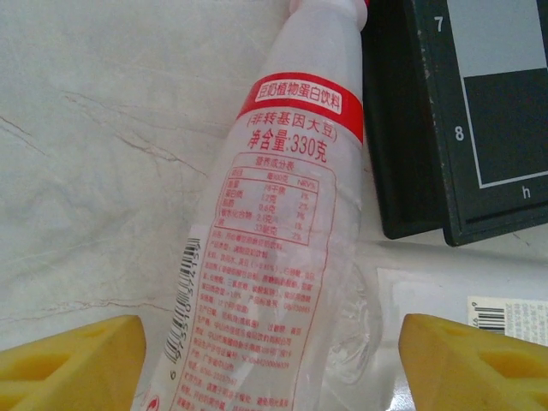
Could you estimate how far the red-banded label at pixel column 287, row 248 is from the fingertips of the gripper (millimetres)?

Around 24 millimetres to the red-banded label at pixel column 287, row 248.

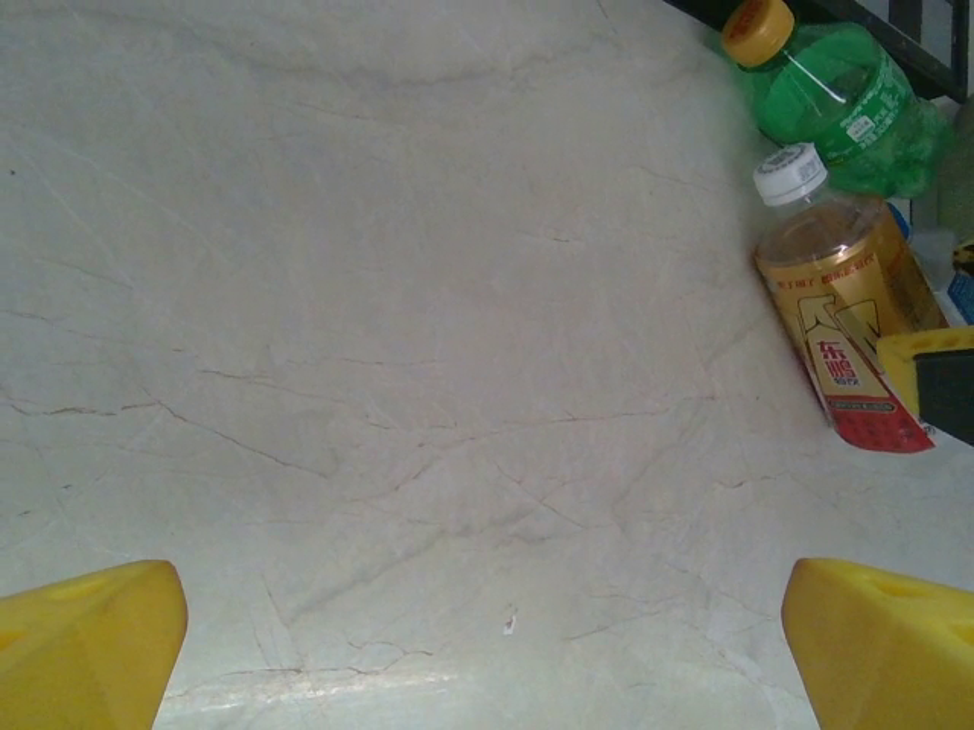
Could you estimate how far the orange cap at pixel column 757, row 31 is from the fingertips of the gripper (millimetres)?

Around 300 millimetres to the orange cap at pixel column 757, row 31.

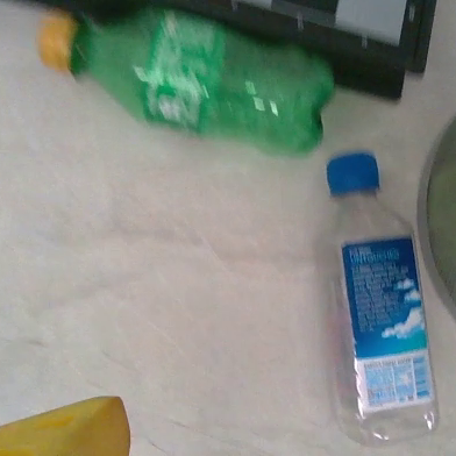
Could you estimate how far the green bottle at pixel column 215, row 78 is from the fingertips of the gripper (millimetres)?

Around 194 millimetres to the green bottle at pixel column 215, row 78.

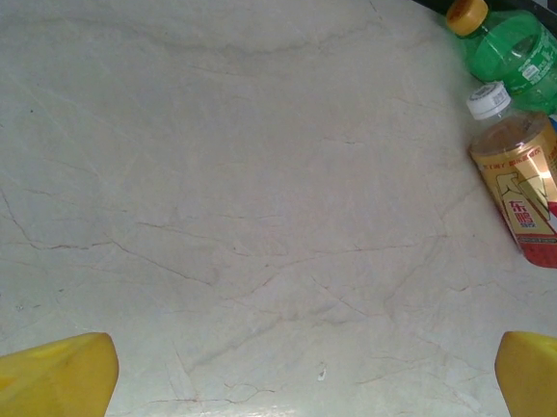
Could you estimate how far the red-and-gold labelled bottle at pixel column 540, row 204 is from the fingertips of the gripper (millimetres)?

Around 304 millimetres to the red-and-gold labelled bottle at pixel column 540, row 204.

